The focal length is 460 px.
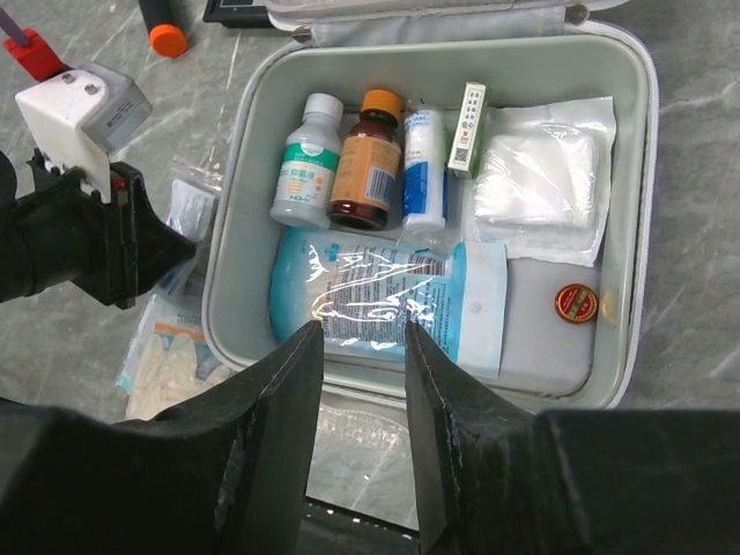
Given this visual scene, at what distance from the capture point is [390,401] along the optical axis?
0.249 m

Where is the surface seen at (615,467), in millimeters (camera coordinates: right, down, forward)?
(16, 13, 31)

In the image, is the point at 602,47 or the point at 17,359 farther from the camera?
the point at 17,359

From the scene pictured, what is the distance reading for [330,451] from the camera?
1.121ft

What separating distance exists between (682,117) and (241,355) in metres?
0.336

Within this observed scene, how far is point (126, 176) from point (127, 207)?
21mm

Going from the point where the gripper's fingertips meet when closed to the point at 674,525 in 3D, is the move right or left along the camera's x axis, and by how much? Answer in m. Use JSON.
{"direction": "right", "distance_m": 0.024}

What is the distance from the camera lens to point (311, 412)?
12.6cm

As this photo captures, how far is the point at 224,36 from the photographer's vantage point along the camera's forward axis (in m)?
0.442

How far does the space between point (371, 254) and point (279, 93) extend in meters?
0.137

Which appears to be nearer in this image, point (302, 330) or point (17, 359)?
point (302, 330)

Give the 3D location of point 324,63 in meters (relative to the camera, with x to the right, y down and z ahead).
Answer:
(-0.038, -0.148, 0.315)

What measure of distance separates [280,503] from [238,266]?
246 mm

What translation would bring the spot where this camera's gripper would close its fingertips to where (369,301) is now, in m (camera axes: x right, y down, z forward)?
(-0.002, 0.000, 0.172)

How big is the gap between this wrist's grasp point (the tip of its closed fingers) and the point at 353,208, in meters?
0.178

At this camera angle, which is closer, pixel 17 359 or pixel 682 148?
pixel 682 148

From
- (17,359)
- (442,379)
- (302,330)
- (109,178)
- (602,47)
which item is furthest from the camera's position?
(17,359)

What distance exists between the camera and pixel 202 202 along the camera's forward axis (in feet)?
1.365

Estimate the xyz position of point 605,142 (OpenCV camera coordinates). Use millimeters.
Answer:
(147, -86, 292)

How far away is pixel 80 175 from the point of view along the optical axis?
0.279 meters

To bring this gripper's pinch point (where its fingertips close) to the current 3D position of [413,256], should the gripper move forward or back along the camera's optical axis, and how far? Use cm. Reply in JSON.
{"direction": "forward", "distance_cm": 16.4}

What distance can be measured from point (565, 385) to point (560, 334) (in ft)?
0.107

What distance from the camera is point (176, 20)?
445 millimetres

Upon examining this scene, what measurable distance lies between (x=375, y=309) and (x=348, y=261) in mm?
40

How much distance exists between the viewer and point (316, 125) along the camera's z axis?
0.337 meters

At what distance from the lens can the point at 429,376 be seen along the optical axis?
0.314ft

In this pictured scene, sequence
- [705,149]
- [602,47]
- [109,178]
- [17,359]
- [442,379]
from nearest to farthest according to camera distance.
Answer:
1. [442,379]
2. [602,47]
3. [109,178]
4. [705,149]
5. [17,359]
